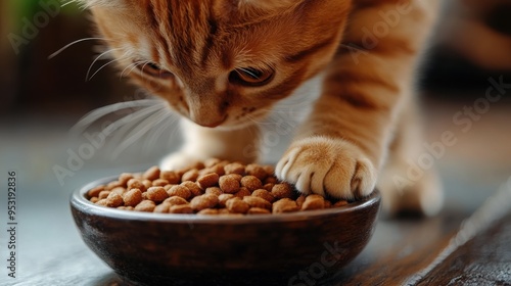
Determine the length of the bowl rim.
(1) 5.8 cm
(2) 8.2 cm
(3) 11.5 cm
(4) 4.2 cm
3
